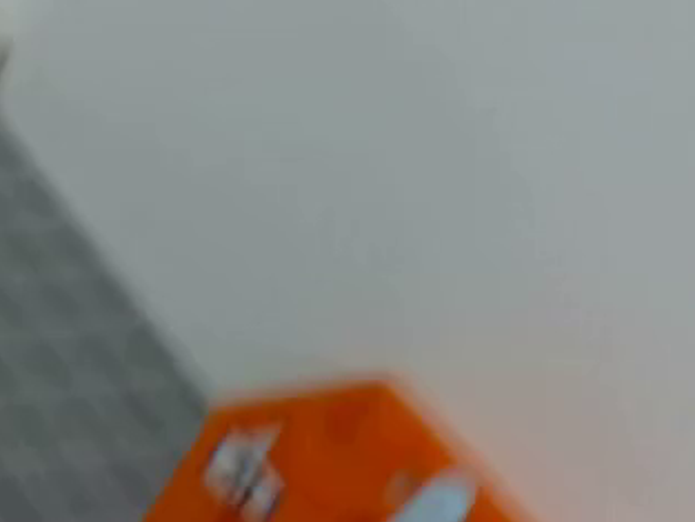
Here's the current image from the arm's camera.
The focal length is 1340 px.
- how far is it point <329, 105> to point <538, 34>
A) 24.6 centimeters
B) 13.2 centimeters
- B
- Between point <329, 105> and point <276, 509>, which is further from where the shot was taken?
A) point <329, 105>
B) point <276, 509>
- A
- Which sits closer to the camera, point <538, 34> or point <129, 116>, in this frame?
A) point <538, 34>
B) point <129, 116>
- A
- Tell me the distance from the viewpoint to point <540, 34>.
A) 33.9 centimeters
B) 17.9 centimeters
C) 64.4 centimeters
- C
- How far apart are point <276, 509> and point <616, 92> in real space, point to point?
A) 51.1 centimeters
B) 11.3 centimeters
C) 108.5 centimeters
D) 24.1 centimeters
- D
- Tell me the distance from the camera to point <616, 92>.
A) 62.1 centimeters
B) 28.6 centimeters
- A
- What is the depth value of point <611, 356>?
A) 35.6 centimeters
B) 63.4 centimeters
- B
